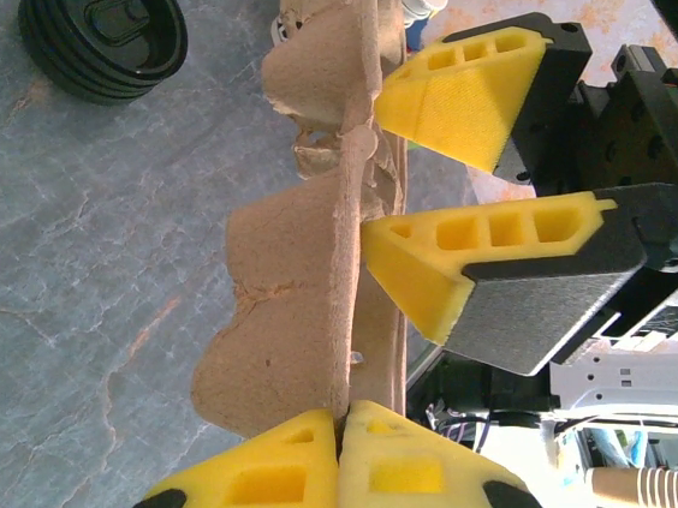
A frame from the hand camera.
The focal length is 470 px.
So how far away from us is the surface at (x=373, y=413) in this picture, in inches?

3.3 in

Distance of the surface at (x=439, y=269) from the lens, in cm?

11.6 cm

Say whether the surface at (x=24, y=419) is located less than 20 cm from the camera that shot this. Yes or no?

no

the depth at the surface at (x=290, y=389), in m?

0.110 m

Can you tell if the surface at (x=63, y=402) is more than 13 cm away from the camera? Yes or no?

yes

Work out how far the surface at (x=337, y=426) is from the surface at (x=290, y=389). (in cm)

3.1 cm

